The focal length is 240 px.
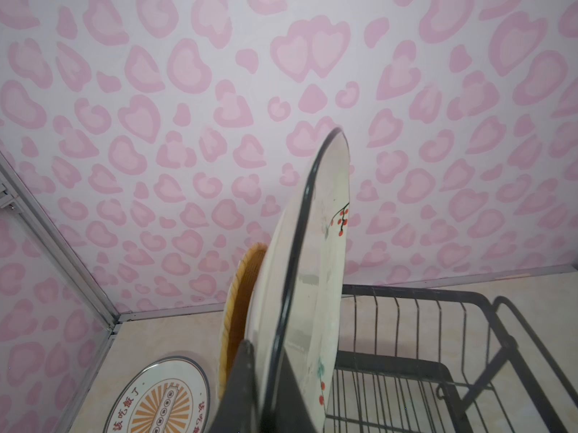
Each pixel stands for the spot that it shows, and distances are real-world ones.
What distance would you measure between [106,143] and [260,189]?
302 millimetres

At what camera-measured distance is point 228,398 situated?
6.5 centimetres

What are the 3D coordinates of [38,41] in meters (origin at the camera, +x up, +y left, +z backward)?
(0.254, 0.387, -0.327)

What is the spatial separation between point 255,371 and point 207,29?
433mm

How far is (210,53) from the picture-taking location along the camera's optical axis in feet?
1.21

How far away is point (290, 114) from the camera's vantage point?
42.8 centimetres

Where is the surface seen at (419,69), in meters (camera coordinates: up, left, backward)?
(0.219, -0.203, -0.413)

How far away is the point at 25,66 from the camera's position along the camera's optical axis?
1.110 feet

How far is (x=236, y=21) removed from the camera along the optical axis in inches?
13.92

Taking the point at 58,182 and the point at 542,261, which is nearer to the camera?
the point at 58,182

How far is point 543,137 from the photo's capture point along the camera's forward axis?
48.8 cm

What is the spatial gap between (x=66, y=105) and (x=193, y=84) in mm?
227

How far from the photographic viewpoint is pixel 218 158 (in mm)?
452

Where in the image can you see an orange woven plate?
(241,292)

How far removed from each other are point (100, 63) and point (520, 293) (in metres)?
0.92

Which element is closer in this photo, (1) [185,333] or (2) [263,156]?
(2) [263,156]

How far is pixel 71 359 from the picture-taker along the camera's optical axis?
20.50 inches

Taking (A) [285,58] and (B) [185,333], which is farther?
(B) [185,333]
